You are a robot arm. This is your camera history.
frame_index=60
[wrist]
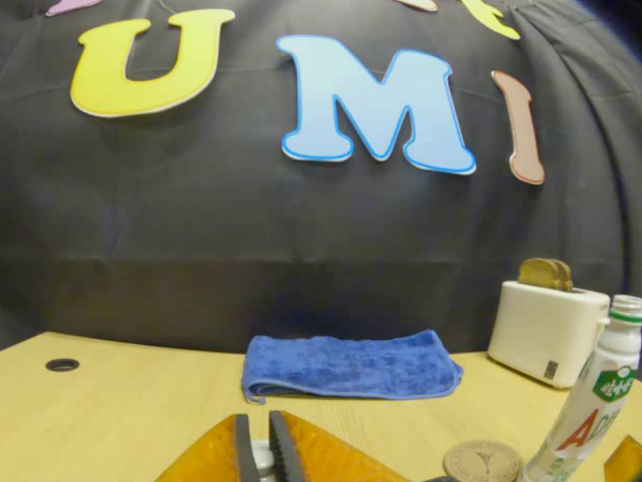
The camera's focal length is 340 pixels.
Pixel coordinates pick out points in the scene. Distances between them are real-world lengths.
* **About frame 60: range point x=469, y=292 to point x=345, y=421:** 39.3 centimeters
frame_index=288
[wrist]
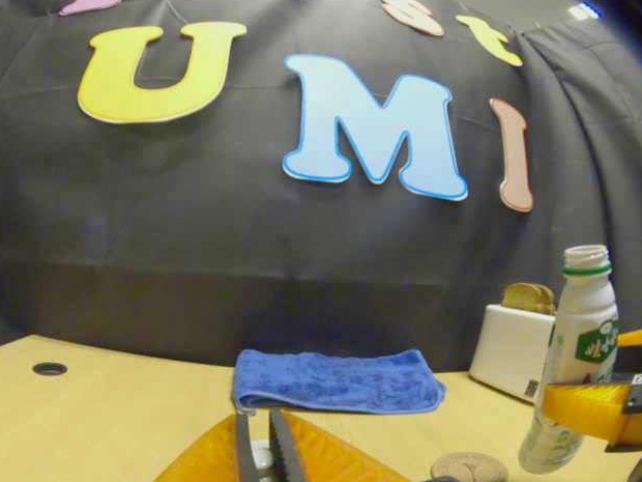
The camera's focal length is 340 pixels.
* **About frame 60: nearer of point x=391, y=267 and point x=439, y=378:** Point x=439, y=378
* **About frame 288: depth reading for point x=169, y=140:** 50.4 centimeters
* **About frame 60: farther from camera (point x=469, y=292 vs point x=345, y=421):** Point x=469, y=292
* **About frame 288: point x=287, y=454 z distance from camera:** 9.2 centimeters
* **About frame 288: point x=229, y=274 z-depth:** 51.6 centimeters
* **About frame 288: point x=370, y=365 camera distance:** 50.1 centimeters
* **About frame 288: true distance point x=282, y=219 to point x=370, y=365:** 30.8 centimeters
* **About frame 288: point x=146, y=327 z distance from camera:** 49.1 centimeters
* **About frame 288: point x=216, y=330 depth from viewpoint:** 51.7 centimeters
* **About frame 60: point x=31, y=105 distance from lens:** 41.9 centimeters
